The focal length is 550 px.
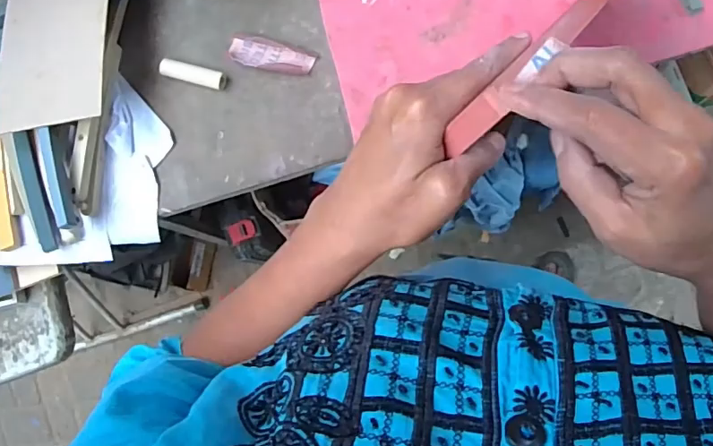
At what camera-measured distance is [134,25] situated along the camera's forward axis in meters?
0.607

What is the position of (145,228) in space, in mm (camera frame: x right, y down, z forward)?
(-235, 15, 581)

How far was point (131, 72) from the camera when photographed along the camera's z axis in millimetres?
602

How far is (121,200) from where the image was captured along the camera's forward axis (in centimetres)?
58.1

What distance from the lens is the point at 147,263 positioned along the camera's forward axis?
3.910 feet

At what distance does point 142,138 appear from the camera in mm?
585

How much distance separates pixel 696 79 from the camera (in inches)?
30.46

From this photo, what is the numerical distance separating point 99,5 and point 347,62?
0.948 ft

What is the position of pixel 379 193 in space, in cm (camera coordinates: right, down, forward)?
(1.1, -1.5, 27.3)

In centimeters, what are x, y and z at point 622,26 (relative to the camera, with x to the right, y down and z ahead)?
(30.7, -22.5, 55.7)

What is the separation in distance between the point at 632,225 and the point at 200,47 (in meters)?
0.527

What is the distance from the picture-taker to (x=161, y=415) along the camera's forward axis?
0.789 feet

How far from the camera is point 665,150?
0.185 metres

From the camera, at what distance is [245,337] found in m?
0.333
